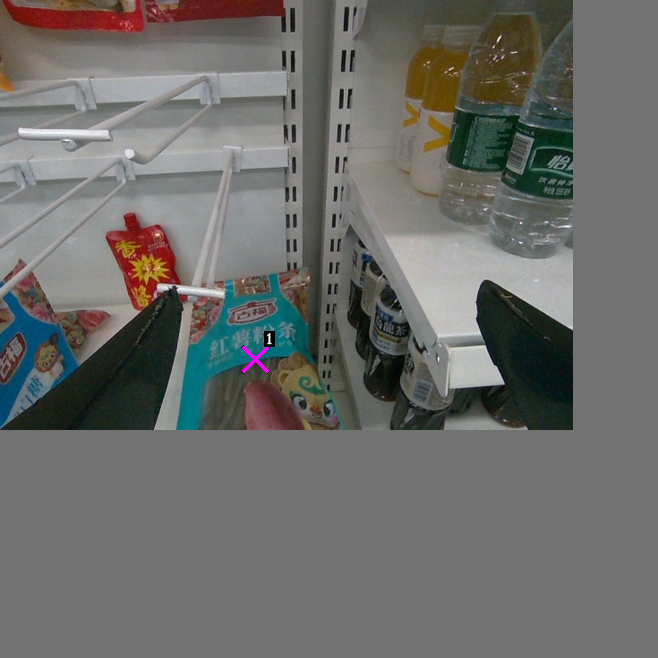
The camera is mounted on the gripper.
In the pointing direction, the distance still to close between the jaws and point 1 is 0.23 metres.
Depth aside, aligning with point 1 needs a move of 0.06 metres left and 0.32 metres down.
